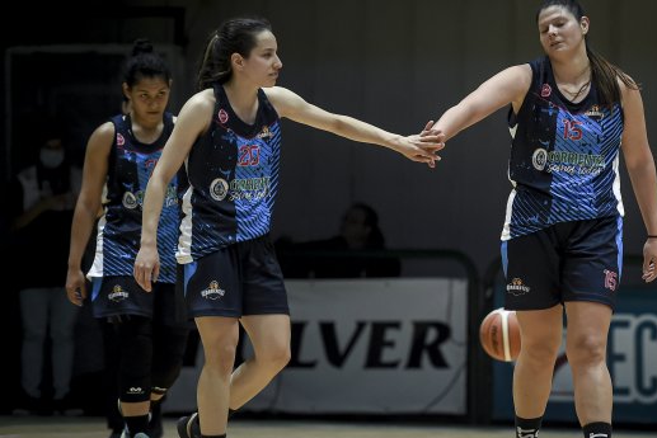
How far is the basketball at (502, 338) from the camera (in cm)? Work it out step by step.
Edge pixels: (501, 307), (501, 361)
Real size ≈ 31.3 cm
Size in the image = 361 − 307 = 54 px
Focal length ≈ 2820 px
Distance = focal length × real size / size in the image = 2820 × 31.3 / 54 = 1634.6 cm
